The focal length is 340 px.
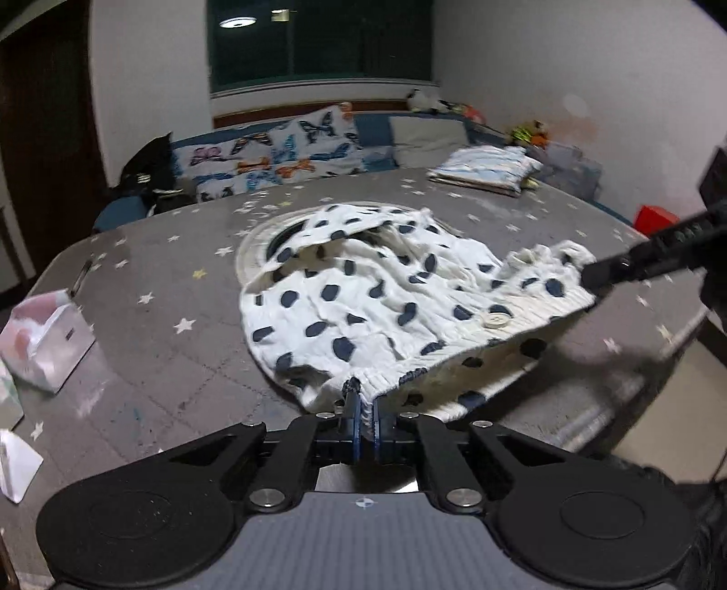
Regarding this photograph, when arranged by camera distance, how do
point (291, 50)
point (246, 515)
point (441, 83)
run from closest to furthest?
point (246, 515) < point (291, 50) < point (441, 83)

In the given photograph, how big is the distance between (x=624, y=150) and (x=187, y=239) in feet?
6.861

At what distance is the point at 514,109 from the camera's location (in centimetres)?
197.7

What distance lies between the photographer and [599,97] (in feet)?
4.326

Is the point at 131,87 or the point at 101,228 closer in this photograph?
the point at 101,228

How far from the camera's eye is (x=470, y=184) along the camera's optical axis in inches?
25.49

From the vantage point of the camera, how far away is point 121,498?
0.156 feet

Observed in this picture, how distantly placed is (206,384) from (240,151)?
1.863 m

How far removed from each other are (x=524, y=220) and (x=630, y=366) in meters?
0.342

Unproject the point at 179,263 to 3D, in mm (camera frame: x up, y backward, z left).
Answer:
(74, -413, 262)

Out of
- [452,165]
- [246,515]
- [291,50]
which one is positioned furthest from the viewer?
[291,50]

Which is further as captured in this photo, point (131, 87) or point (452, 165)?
point (131, 87)

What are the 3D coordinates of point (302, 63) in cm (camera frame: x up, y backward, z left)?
(212.8, -220.8, 55.2)

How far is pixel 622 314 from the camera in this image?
0.320 meters

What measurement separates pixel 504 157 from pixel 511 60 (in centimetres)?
203.4

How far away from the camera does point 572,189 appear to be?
158.6cm

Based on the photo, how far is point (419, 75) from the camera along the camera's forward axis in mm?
2600

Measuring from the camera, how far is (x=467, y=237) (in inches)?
18.12

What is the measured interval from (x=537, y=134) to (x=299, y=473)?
244.8 cm

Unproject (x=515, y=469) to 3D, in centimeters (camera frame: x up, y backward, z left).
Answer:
(-3.5, -6.7, -3.4)

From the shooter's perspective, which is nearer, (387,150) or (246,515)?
(246,515)

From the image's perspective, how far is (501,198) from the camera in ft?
2.017

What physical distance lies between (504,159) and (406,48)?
276.7cm
